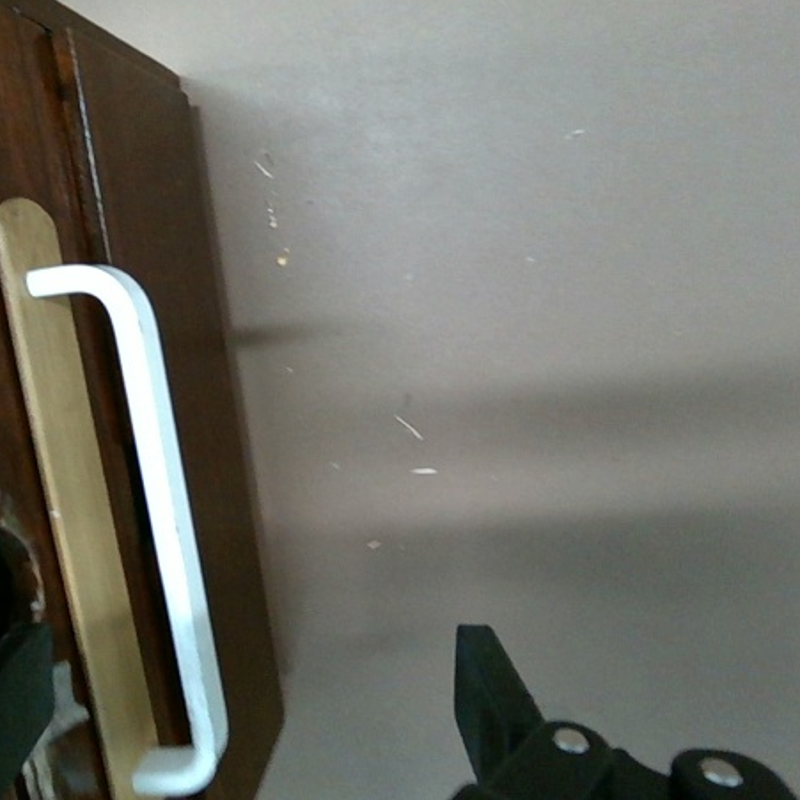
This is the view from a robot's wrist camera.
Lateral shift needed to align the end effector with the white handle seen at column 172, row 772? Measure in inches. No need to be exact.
left 1
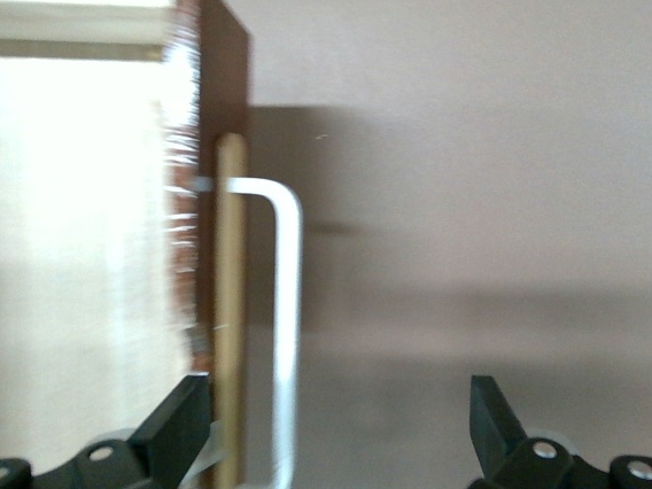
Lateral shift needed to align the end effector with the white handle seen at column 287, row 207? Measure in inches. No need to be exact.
left 1
